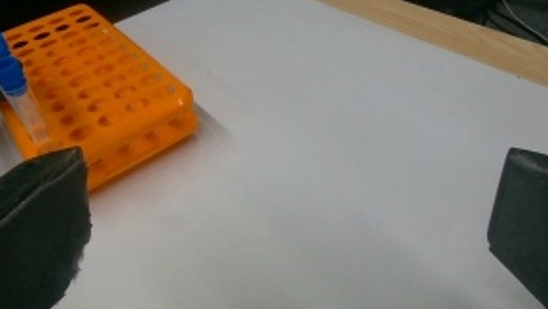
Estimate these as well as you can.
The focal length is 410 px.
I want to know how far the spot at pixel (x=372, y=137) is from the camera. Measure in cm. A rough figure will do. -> 33 cm, roughly.
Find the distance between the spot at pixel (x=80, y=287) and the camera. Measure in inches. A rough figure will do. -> I'd estimate 10 in.
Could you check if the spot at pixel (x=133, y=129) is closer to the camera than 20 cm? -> No
